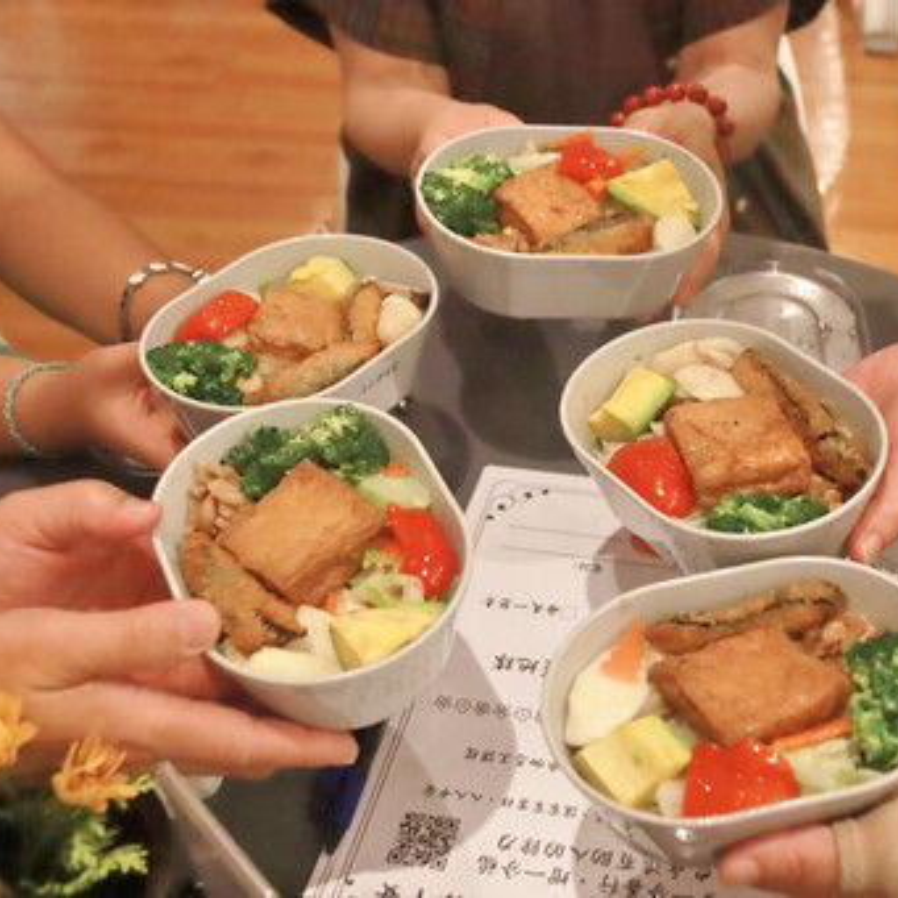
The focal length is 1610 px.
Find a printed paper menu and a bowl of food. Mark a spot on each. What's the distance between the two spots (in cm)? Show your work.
Printed paper menu: at (491, 730), depth ≈ 74.4 cm
Bowl of food: at (751, 701), depth ≈ 63.8 cm
Difference across the image ≈ 11.7 cm
Depth difference = 74.4 − 63.8 = 10.6 cm
Total distance = √(difference across the image² + depth difference²) = √(11.7² + 10.6²) = 15.8 cm
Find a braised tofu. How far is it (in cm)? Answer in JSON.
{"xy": [751, 688], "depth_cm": 64.2}
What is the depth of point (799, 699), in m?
0.638
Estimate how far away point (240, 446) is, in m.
0.730
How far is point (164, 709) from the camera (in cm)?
63.9
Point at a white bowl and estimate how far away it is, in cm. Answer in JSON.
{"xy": [714, 596], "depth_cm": 68.2}
